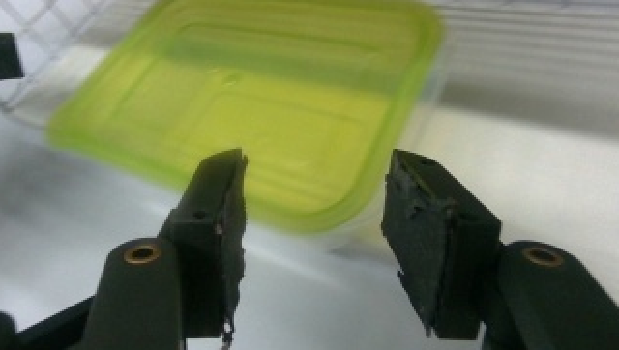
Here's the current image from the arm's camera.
Which is further into the scene, the spot at (122,31) or the spot at (130,151)?
The spot at (122,31), it's more distant.
Give me the range from the camera to the spot at (124,134).
It's about 24.1 centimeters away.
What distance separates the spot at (563,111) from the camera?
The camera is 18.9 centimeters from the spot at (563,111).
What is the depth separation between the spot at (262,263) and the spot at (157,194), the farther of the two?
Roughly 3.4 centimeters.
How far is the spot at (273,312) from me, looking through this camera?
Close to 18.1 centimeters.
